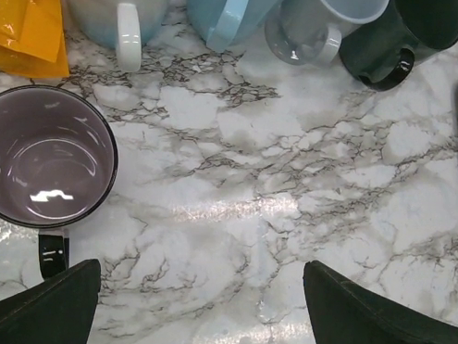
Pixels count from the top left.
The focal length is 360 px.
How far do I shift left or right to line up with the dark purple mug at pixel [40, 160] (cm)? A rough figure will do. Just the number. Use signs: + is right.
-14

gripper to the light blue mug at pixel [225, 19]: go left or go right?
right

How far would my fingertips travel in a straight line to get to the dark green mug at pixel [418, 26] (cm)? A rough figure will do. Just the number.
39

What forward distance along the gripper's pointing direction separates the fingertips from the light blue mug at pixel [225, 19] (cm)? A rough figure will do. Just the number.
20

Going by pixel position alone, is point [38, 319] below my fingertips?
yes

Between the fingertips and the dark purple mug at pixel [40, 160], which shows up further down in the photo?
the fingertips

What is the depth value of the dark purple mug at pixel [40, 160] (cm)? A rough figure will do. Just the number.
30

